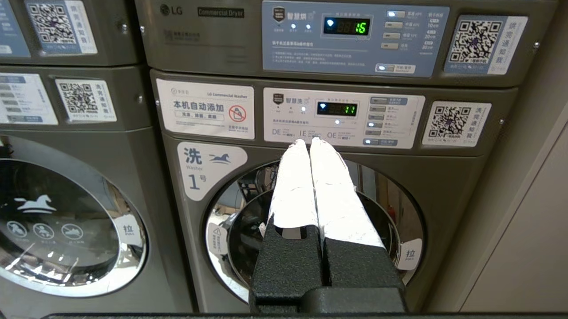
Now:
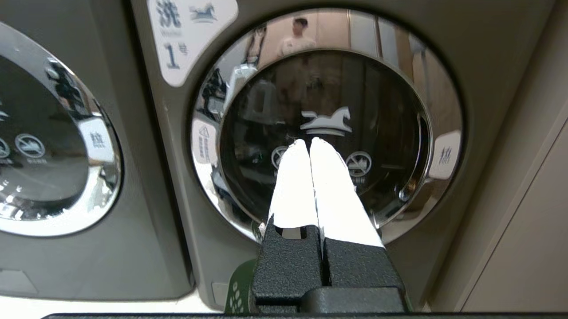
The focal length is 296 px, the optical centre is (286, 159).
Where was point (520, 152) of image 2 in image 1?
[473, 250]
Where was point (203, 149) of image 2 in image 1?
[216, 243]
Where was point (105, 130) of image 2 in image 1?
[135, 223]
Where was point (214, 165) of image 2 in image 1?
[224, 254]
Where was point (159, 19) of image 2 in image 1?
[185, 158]
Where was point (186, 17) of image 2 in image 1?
[206, 158]
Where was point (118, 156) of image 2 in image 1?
[145, 241]
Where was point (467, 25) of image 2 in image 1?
[422, 173]
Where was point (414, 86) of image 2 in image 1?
[384, 209]
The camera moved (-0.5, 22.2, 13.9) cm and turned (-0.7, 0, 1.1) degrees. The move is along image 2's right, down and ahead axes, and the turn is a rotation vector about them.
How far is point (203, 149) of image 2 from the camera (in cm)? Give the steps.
Match in image 1: (216, 243)
Lens distortion: small
Corrected for the turn = (216, 243) rotated by (0.7, 0, -1.1) degrees = (218, 240)
Disparity in y = 240 − 149 = 91 px
Pixels from centre = 240 − 159 = 81 px
Depth = (focal length × move down − pixels from centre × move ahead) ÷ disparity = (296 × 22.2 − 81 × 13.9) ÷ 91 = (6571.2 − 1125.9) ÷ 91 = 5445.3 ÷ 91 = 59.8 cm
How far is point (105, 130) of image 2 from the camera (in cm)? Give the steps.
Match in image 1: (135, 223)
Lens distortion: small
Corrected for the turn = (135, 223) rotated by (0.7, 0, -1.1) degrees = (137, 222)
Disparity in y = 222 − 130 = 92 px
Pixels from centre = 222 − 159 = 63 px
Depth = (focal length × move down − pixels from centre × move ahead) ÷ disparity = (296 × 22.2 − 63 × 13.9) ÷ 92 = (6571.2 − 875.7) ÷ 92 = 5695.5 ÷ 92 = 61.9 cm
